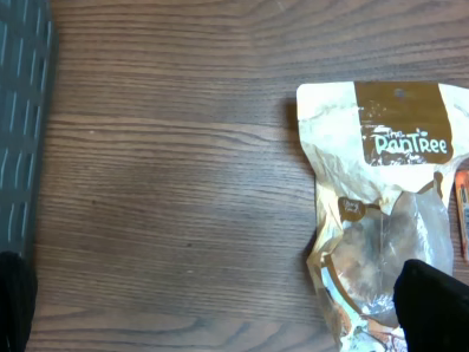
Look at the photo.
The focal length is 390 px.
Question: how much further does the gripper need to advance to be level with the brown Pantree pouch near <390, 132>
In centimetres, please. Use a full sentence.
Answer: Along the tool axis, the brown Pantree pouch near <390, 132> sits beyond the tool tip by 17.8 centimetres.

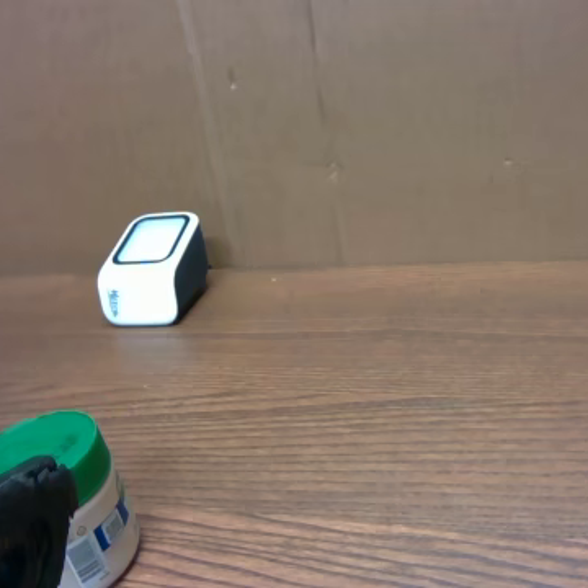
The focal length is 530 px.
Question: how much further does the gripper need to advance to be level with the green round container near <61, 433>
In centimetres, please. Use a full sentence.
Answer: Along the tool axis, the green round container near <61, 433> sits beyond the tool tip by 14.8 centimetres.

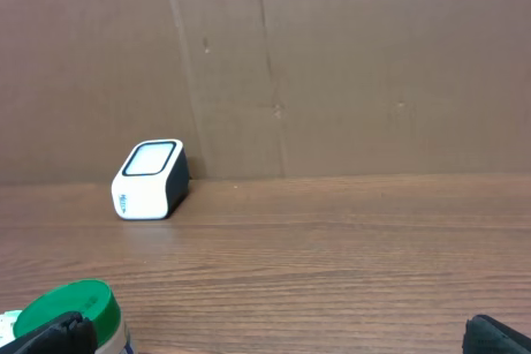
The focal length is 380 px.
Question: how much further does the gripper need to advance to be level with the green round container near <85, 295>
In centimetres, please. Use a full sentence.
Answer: Along the tool axis, the green round container near <85, 295> sits beyond the tool tip by 14.8 centimetres.

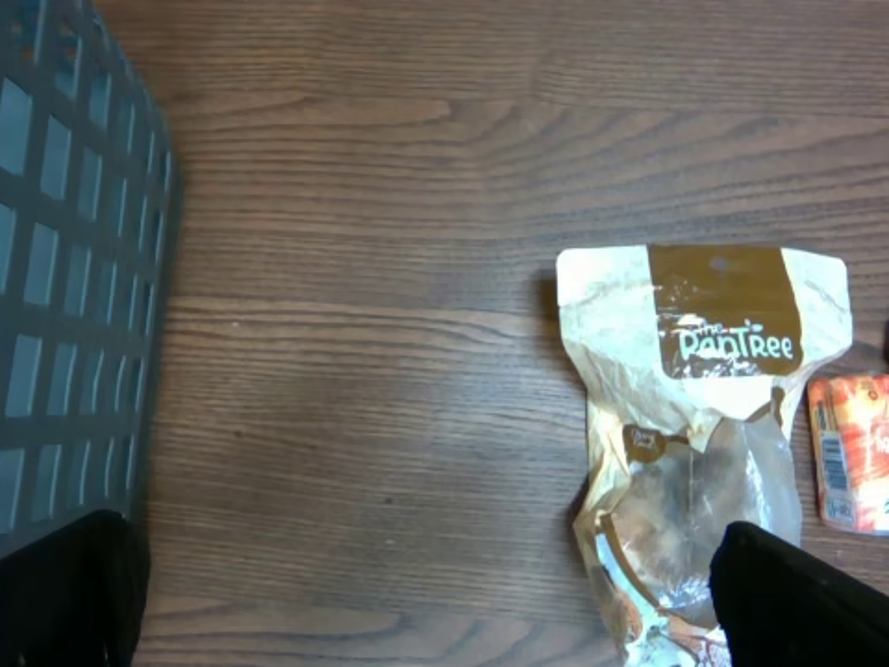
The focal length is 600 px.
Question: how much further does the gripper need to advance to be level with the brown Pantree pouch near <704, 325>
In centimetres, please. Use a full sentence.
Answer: Along the tool axis, the brown Pantree pouch near <704, 325> sits beyond the tool tip by 17.8 centimetres.

